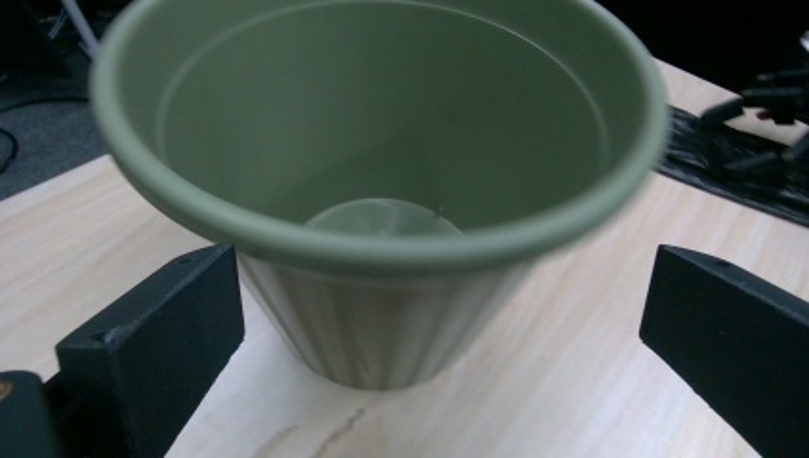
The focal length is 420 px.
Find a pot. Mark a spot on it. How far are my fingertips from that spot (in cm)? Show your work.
Where the fingertips would meet: at (439, 256), depth ≈ 11.4 cm
Pot: at (382, 191), depth ≈ 34.0 cm
Ahead = object depth − fingertip depth = 34.0 − 11.4 = 22.6 cm
Right of the fingertips ≈ -2.8 cm
Down from the fingertips ≈ -3.8 cm
Distance = √(ahead² + right² + down²) = √(22.6² + (-2.8)² + (-3.8)²) = 23.1 cm
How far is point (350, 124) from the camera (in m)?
0.298
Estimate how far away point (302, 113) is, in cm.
27.5
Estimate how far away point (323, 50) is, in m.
0.258
